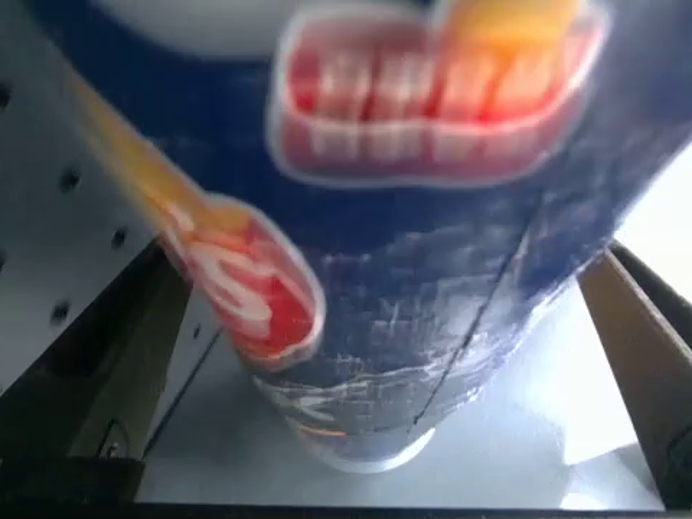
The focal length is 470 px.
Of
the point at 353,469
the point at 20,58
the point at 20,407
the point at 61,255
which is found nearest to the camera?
the point at 20,407

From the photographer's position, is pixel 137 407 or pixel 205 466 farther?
pixel 205 466

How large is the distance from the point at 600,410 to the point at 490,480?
0.190 feet

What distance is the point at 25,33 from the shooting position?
8.9 cm

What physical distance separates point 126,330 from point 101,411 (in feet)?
0.052

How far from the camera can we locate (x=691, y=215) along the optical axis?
25.1cm

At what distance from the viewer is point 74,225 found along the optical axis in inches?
4.58

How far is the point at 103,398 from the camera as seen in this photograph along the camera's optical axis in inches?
2.91

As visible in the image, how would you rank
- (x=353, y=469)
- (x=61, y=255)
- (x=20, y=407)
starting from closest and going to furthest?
(x=20, y=407) < (x=61, y=255) < (x=353, y=469)

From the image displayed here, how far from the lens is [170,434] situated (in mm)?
189

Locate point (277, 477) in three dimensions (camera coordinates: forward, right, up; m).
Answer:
(0.181, -0.026, -0.084)

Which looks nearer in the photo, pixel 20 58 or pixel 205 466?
pixel 20 58

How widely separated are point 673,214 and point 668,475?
0.214 meters

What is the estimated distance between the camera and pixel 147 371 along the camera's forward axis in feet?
0.300

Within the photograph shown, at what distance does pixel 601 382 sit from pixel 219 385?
0.164m

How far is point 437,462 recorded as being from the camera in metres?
0.185

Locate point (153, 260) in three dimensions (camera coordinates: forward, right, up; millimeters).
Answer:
(104, -42, 0)

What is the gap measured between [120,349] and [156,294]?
0.016m

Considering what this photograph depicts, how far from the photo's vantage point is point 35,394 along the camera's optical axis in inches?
2.82

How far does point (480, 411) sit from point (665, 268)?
0.125 metres

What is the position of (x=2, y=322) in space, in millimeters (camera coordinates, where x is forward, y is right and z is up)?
(107, -78, -14)

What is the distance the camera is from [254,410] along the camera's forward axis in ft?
0.638

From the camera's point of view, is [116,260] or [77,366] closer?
[77,366]
